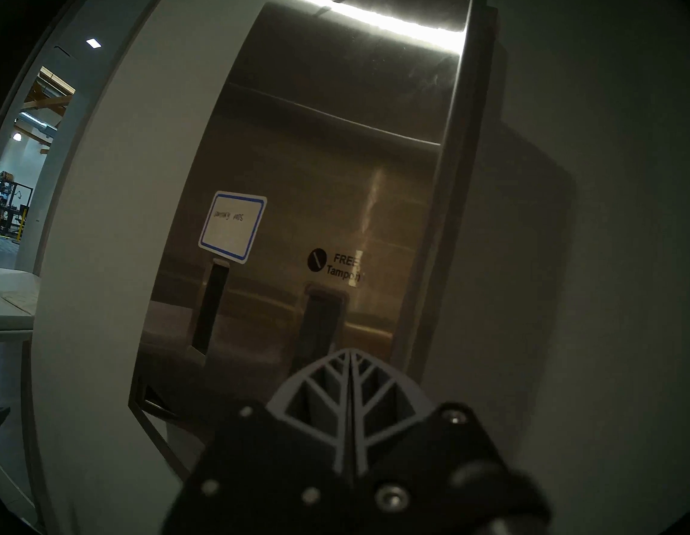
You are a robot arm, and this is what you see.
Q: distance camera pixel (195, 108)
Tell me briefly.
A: The image puts pixel (195, 108) at a depth of 35.9 cm.
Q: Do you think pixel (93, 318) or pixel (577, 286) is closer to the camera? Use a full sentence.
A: Between pixel (93, 318) and pixel (577, 286), the one that comes first in depth is pixel (577, 286).
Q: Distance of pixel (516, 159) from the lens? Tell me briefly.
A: Pixel (516, 159) lies at roughly 35.8 cm from the camera.
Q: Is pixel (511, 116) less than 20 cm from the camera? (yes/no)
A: no
